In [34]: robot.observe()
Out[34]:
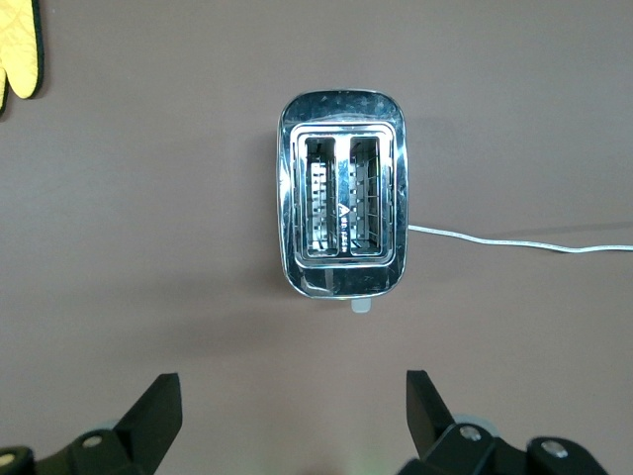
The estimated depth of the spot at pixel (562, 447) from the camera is 9 cm.
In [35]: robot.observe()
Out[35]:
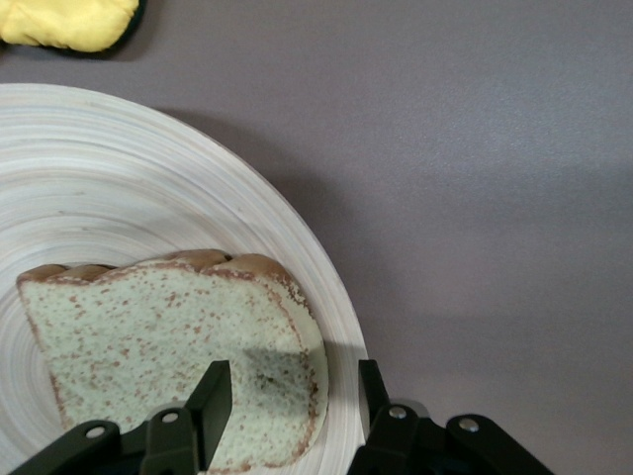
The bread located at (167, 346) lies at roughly 18 cm from the camera.
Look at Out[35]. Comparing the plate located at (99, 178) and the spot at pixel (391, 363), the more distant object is the spot at pixel (391, 363).
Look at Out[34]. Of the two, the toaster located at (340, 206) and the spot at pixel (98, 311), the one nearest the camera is the toaster located at (340, 206).
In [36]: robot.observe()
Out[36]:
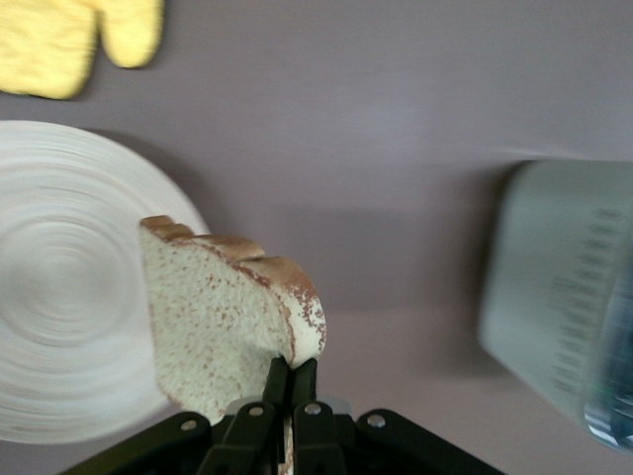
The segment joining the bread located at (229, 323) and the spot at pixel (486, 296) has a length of 38 cm.
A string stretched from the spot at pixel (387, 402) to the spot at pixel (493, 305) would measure 18 cm.
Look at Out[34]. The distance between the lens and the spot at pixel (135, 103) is 60 cm.
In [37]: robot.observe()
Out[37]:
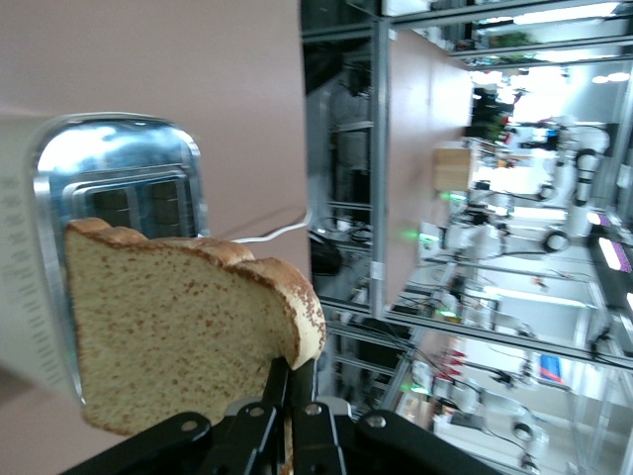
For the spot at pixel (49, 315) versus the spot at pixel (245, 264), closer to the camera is the spot at pixel (245, 264).
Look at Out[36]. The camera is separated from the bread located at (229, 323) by 17 cm.
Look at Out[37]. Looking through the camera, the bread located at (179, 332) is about 17 cm away.
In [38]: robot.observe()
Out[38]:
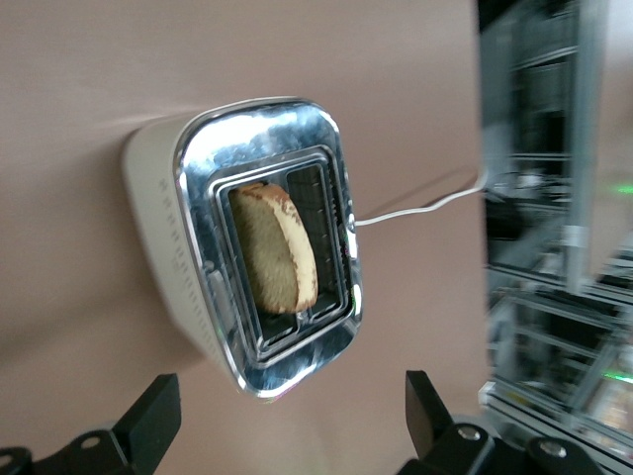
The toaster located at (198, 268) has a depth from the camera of 27 cm.
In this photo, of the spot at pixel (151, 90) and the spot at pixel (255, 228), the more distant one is the spot at pixel (151, 90).
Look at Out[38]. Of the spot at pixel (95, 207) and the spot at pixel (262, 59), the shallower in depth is the spot at pixel (95, 207).
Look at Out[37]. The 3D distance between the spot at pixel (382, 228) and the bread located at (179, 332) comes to 143 cm.
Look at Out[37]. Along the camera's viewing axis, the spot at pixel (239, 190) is 70 cm out.
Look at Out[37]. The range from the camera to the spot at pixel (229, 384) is 16 cm.
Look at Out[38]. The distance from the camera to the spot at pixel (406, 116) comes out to 63 cm.
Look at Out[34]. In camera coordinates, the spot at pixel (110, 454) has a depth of 10 cm.
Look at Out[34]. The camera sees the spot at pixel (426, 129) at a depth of 62 cm.
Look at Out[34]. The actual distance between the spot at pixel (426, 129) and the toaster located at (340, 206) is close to 26 cm.
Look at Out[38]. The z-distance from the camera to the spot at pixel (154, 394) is 13 cm.
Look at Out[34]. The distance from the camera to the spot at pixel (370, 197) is 48 cm.
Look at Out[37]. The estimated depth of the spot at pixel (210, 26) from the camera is 59 cm.
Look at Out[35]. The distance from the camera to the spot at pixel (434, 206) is 20 cm.
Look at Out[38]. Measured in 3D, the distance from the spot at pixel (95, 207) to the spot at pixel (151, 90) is 13 cm.
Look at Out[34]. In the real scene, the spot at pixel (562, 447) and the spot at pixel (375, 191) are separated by 39 cm, point to point.
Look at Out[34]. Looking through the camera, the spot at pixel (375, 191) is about 47 cm away.
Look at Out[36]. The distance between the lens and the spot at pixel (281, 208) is 40 cm.
